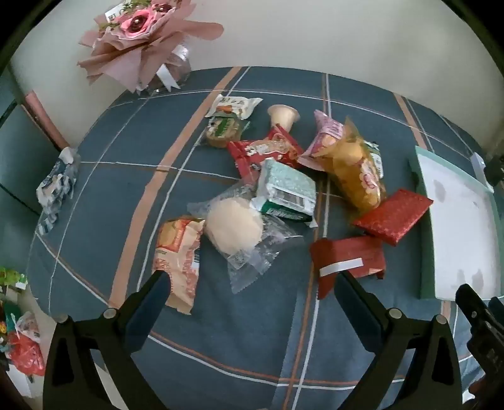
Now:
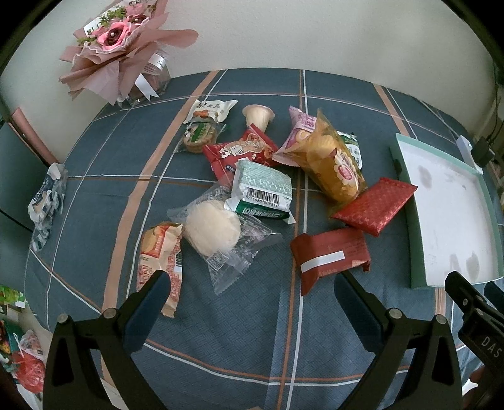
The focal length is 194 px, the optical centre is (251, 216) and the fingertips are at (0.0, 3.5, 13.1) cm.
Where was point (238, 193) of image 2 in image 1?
[265, 193]
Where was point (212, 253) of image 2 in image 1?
[234, 252]
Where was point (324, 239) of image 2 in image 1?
[344, 245]
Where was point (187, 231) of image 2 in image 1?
[209, 227]
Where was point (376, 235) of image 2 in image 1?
[394, 245]
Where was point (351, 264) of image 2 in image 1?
[368, 271]
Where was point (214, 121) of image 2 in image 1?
[237, 117]
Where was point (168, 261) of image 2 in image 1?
[187, 256]
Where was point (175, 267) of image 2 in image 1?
[193, 263]
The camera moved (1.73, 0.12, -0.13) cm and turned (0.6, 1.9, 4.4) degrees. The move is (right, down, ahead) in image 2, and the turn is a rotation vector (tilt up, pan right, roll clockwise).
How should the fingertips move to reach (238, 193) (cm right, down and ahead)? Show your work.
Match in image 1: (265, 193)
Lens distortion: small
Without the rotation = (265, 193) rotated by (-0.6, -1.9, -4.4) degrees = (257, 194)
Disparity in x = 257 - 238 = 19 px
Pixels from centre = 257 - 251 = 6 px
Depth = (focal length * move right - pixels from centre * move ahead) / disparity = (194 * 1.73 - 6 * (-0.13)) / 19 = (335.62 - (-0.78)) / 19 = 336.4 / 19 = 17.7 cm
Right of the camera = (x - centre x) * depth / focal length = (238 - 251) * 17.7 / 194 = -1.2 cm
Down from the camera = (y - centre y) * depth / focal length = (193 - 216) * 17.7 / 194 = -2.1 cm
From the fingertips = (right, down, depth) - fingertips = (-1.2, -2.1, 17.7) - (0.0, 3.5, 13.1) = (-1.2, -5.6, 4.6) cm
Would the fingertips close on that exact spot? no
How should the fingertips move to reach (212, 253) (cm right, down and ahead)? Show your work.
Match in image 1: (234, 252)
Lens distortion: small
Without the rotation = (234, 252) rotated by (-0.6, -1.9, -4.4) degrees = (230, 256)
Disparity in x = 230 - 212 = 18 px
Pixels from centre = 230 - 251 = -21 px
Depth = (focal length * move right - pixels from centre * move ahead) / disparity = (194 * 1.73 - (-21) * (-0.13)) / 18 = (335.62 - 2.73) / 18 = 332.89 / 18 = 18.5 cm
Right of the camera = (x - centre x) * depth / focal length = (212 - 251) * 18.5 / 194 = -3.7 cm
Down from the camera = (y - centre y) * depth / focal length = (253 - 216) * 18.5 / 194 = 3.5 cm
From the fingertips = (right, down, depth) - fingertips = (-3.7, 3.5, 18.5) - (0.0, 3.5, 13.1) = (-3.7, 0.0, 5.4) cm
Would the fingertips close on that exact spot? no
